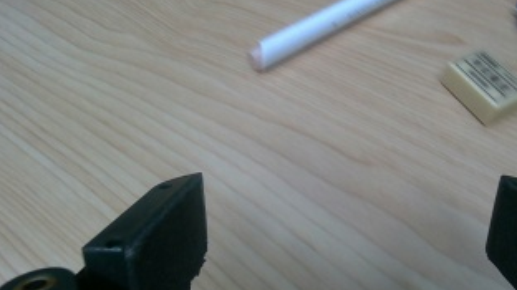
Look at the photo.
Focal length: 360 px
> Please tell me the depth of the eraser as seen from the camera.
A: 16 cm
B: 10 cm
A: 16 cm
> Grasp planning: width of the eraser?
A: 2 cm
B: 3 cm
B: 3 cm
